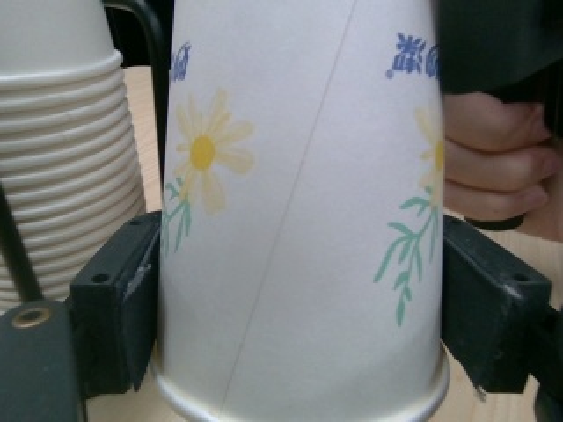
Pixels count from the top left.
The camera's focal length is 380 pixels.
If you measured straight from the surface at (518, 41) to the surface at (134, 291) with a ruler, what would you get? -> about 7.3 centimeters
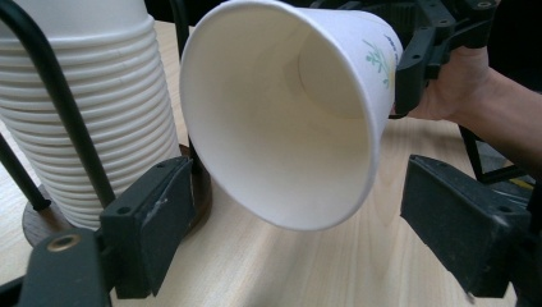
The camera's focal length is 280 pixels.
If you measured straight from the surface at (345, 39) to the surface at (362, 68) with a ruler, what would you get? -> about 0.8 centimeters
